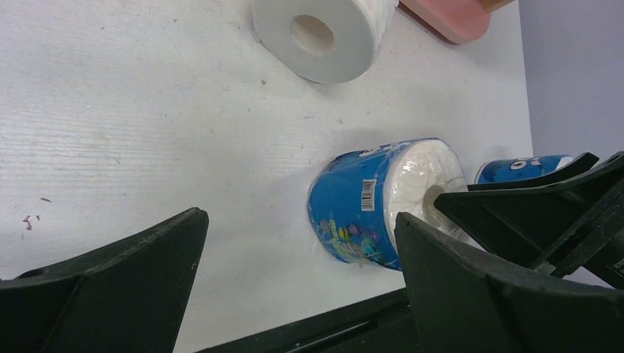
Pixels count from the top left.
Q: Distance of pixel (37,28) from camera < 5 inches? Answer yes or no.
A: No.
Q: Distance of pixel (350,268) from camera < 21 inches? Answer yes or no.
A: Yes.
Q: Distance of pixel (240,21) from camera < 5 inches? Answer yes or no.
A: No.
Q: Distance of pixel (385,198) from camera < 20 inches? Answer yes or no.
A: Yes.
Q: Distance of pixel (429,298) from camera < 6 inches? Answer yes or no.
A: Yes.
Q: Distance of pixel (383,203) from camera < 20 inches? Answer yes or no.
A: Yes.
